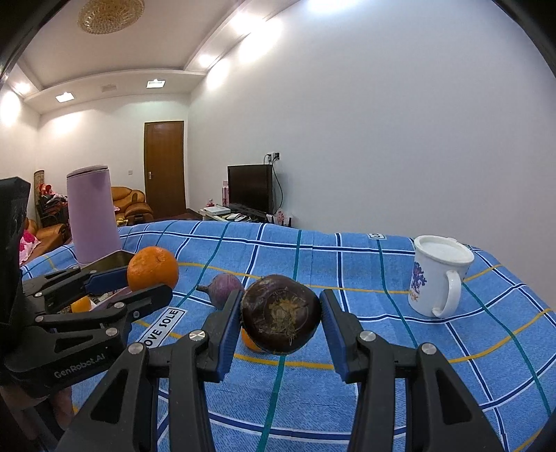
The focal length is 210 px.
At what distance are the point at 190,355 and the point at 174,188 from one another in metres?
4.631

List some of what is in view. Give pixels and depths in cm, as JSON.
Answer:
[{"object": "dark purple round fruit", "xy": [280, 318], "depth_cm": 9.7}]

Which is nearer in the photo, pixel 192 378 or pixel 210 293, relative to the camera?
pixel 192 378

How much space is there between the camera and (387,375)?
5.2cm

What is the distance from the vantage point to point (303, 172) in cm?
163.6

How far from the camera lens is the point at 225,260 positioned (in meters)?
0.378

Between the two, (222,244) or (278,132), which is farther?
(278,132)

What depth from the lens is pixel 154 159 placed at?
355.4 centimetres

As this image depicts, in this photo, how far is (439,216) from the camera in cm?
91.4

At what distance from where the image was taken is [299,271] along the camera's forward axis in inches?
14.14

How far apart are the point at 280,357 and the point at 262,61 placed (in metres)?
2.504

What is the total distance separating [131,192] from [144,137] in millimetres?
1180

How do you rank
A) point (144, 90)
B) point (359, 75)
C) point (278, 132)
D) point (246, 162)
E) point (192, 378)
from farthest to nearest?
point (144, 90)
point (246, 162)
point (278, 132)
point (359, 75)
point (192, 378)

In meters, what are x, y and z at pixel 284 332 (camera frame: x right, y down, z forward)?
(0.002, 0.044, 0.094)

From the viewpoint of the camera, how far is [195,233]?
0.433 metres

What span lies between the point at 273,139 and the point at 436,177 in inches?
56.14

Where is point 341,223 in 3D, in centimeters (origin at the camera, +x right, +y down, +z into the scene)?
(42.2, -11.6, 145.6)

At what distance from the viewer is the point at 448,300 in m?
0.188
